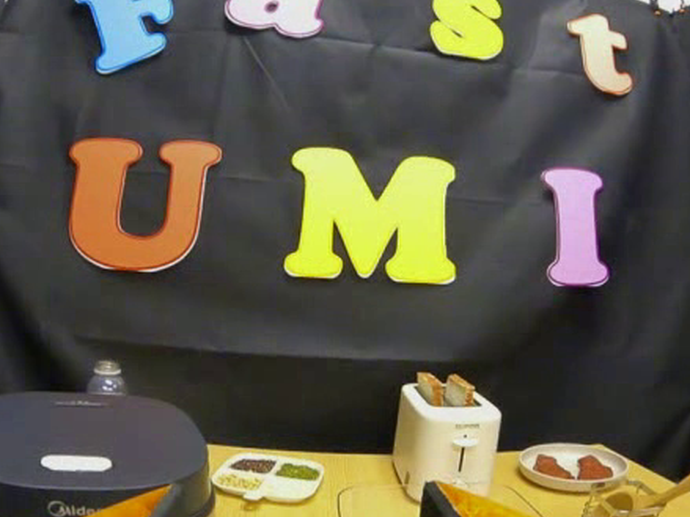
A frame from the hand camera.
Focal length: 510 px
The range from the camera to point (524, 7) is 109 cm.
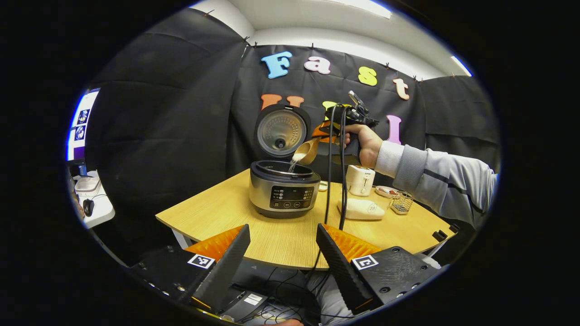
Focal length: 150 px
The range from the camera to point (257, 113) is 99 cm.
